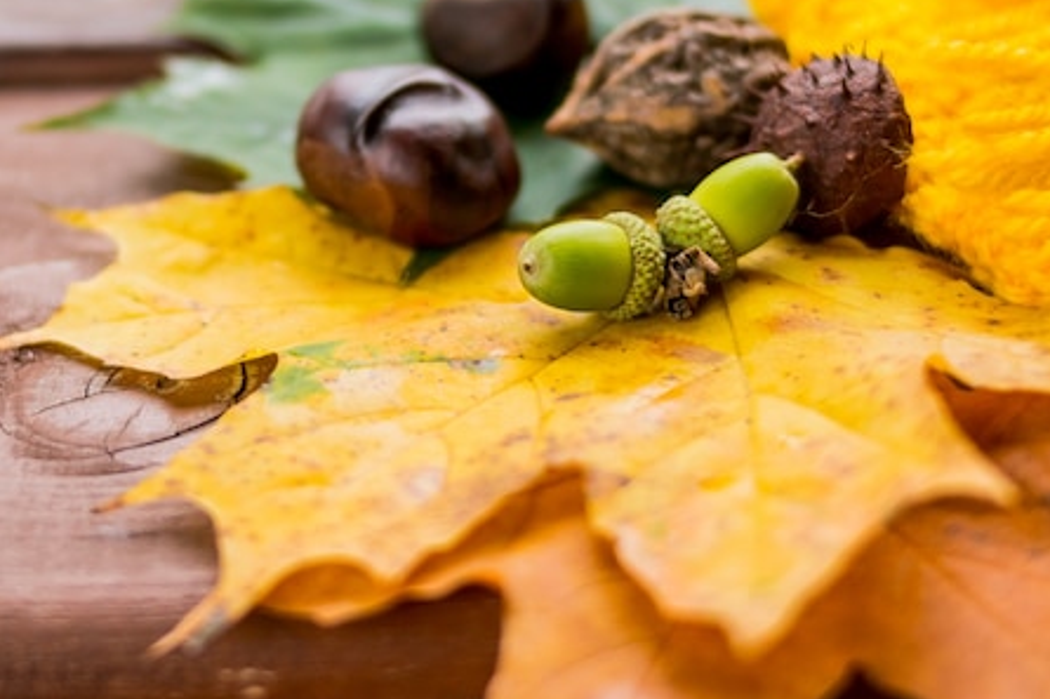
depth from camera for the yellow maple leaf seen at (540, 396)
30.0 centimeters.
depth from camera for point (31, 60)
45.0 centimeters.
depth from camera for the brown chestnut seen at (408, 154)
34.0 centimeters.
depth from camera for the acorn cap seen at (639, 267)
31.2 centimeters.
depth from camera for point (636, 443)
28.5 centimeters.
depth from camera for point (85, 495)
29.6 centimeters.
